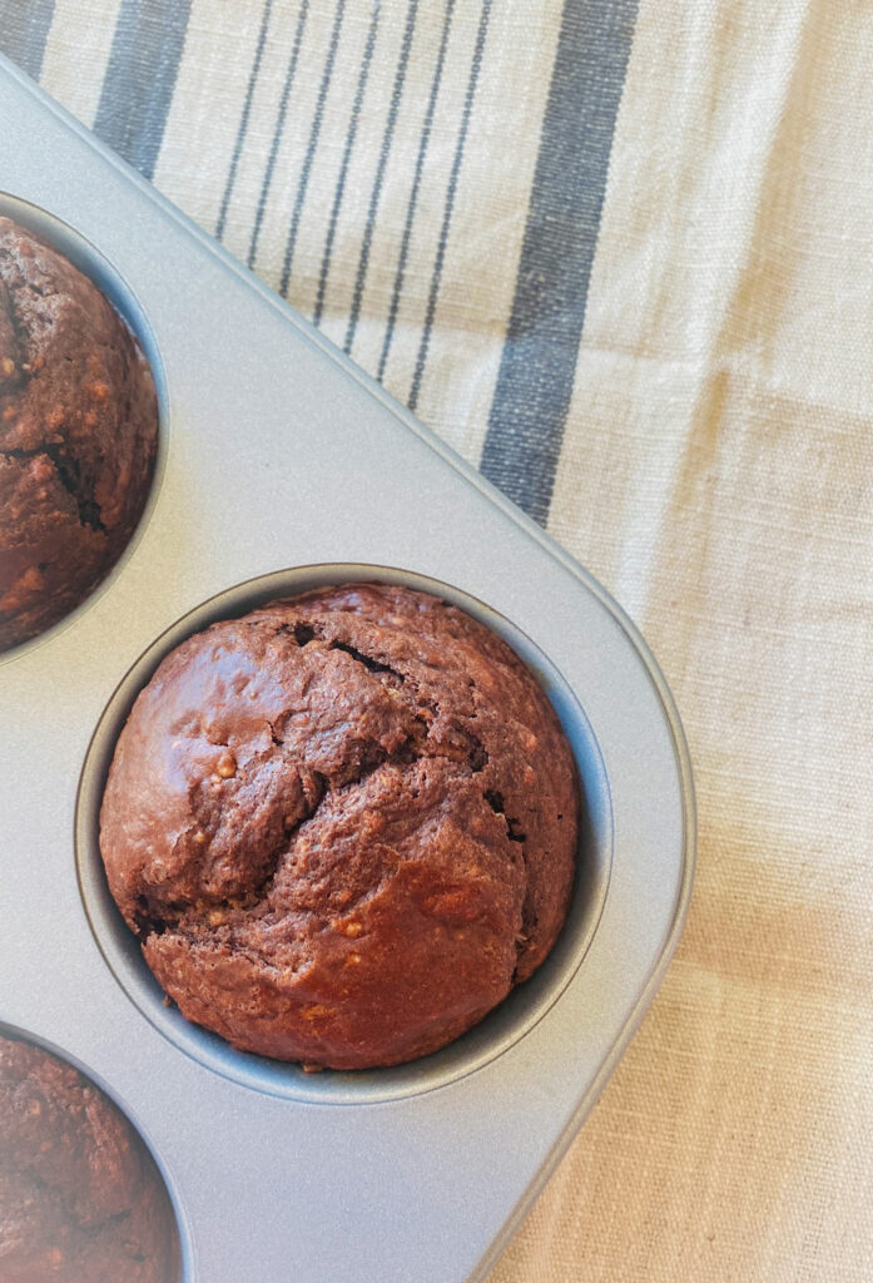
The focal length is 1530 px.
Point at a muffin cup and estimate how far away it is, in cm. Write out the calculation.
Pixel: (487, 1028)
Edges: (88, 766), (584, 951)
Size in pixels = √((584 - 88)² + (951 - 766)²) = 529 px
True size ≈ 7.3 cm
Distance = focal length · true size / size in pixels = 1530 · 7.3 / 529 = 21.1 cm
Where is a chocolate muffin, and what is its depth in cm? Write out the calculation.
Pixel: (342, 826)
Edges: (231, 1043), (454, 607)
Size in pixels = √((454 - 231)² + (1043 - 607)²) = 490 px
True size ≈ 6.3 cm
Distance = focal length · true size / size in pixels = 1530 · 6.3 / 490 = 19.7 cm
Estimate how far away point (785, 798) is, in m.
0.259
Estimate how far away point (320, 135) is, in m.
0.271
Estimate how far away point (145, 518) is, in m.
0.218
